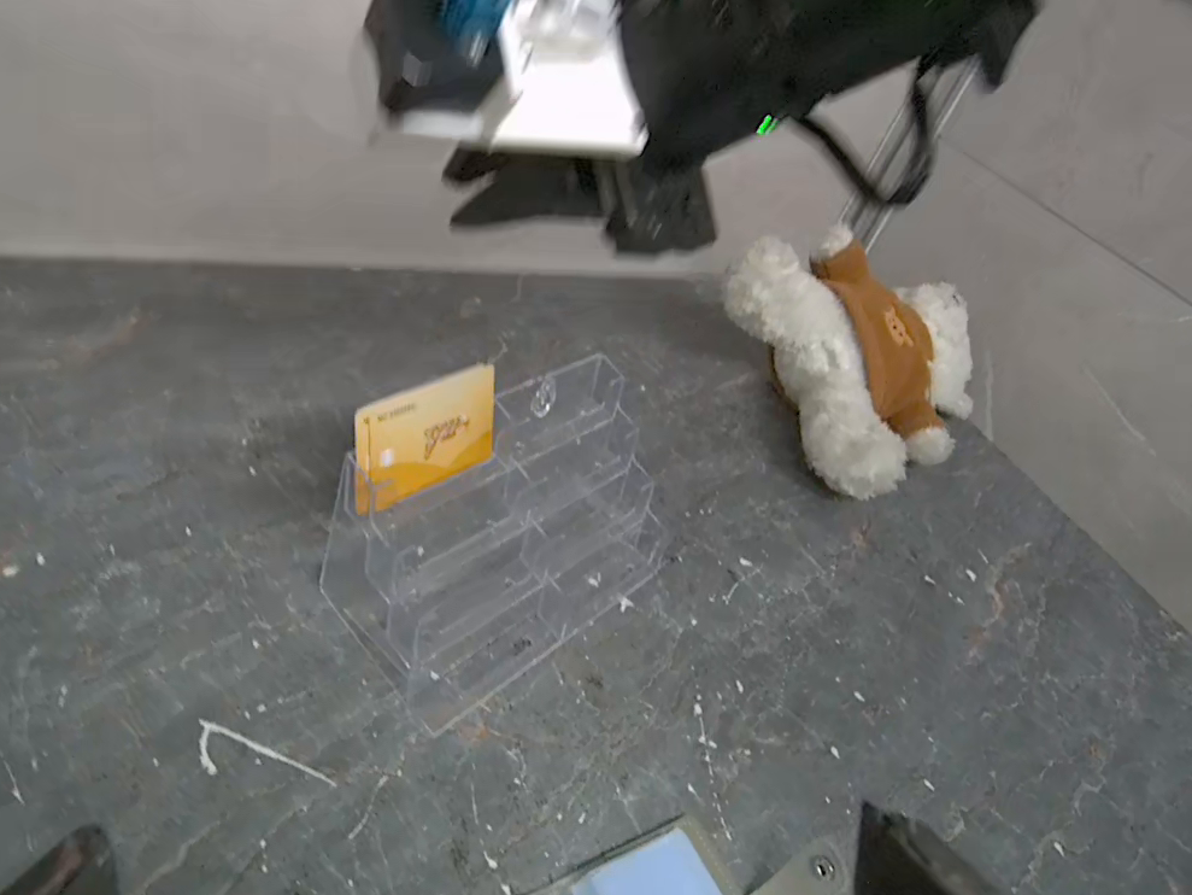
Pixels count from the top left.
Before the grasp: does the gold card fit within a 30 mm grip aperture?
no
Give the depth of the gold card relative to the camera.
about 423 mm
